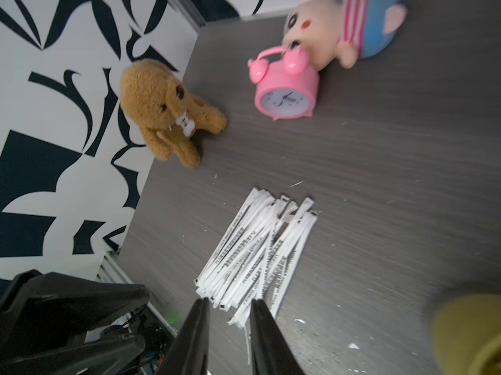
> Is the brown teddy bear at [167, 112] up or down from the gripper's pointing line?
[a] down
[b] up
b
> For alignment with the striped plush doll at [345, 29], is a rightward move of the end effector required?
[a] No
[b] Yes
b
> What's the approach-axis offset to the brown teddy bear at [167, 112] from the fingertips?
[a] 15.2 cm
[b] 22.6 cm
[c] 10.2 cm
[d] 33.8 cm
d
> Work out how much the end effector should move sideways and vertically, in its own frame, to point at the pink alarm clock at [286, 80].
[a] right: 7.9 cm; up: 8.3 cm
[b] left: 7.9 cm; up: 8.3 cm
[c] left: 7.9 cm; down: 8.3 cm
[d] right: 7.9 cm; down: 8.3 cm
a
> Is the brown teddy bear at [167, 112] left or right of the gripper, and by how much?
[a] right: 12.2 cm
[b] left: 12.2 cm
b
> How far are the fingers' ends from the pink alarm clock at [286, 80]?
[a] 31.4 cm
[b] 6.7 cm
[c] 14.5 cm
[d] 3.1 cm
a
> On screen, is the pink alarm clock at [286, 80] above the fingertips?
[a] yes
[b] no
a
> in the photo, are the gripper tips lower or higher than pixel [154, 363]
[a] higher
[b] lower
a
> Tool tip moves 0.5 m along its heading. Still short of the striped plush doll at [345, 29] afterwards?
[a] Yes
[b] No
b
